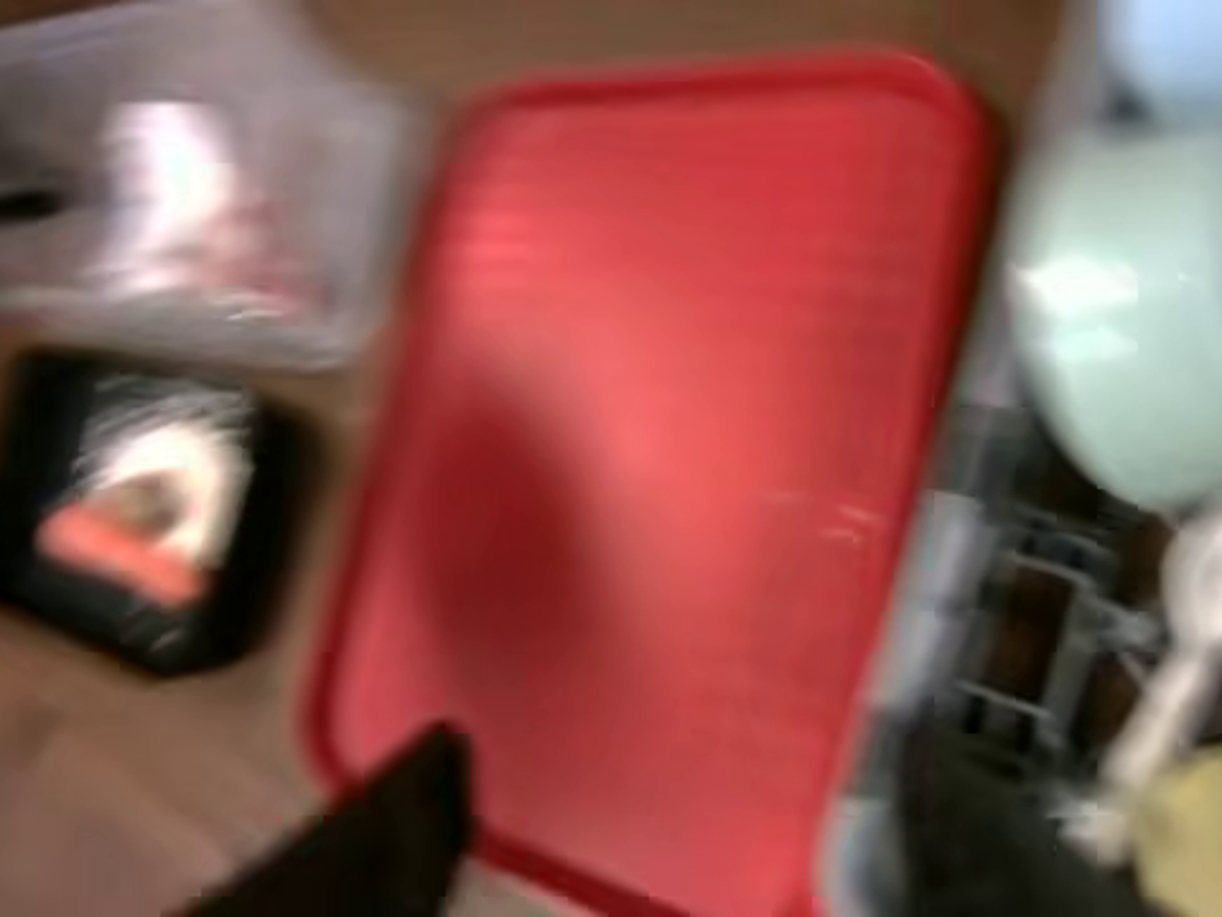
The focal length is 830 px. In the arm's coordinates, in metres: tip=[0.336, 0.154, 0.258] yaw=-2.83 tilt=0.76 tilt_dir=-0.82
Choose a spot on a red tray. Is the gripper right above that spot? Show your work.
Red tray: at (703, 227)
Going straight down, the gripper lands at: (894, 699)
Error right in the picture ≈ -0.096 m
Error up in the picture ≈ 0.223 m
Picture right, in the arm's axes = (cos(yaw), sin(yaw)) = (cos(-2.83), sin(-2.83)) = (-0.952, -0.307)
Picture up, in the arm's axes = (-sin(yaw), cos(yaw)) = (0.307, -0.952)
Move = error right × picture right + error up × picture up = -0.096 × (-0.952, -0.307) + 0.223 × (0.307, -0.952) = (0.160, -0.183) m
Target = tip + move = (0.336, 0.154) + (0.160, -0.183) = (0.496, -0.029) m
Length of the move = √(0.160² + (-0.183)²) = 0.243 m
Lined up (within 0.02 m)? 0.243 ≥ 0.02, so no
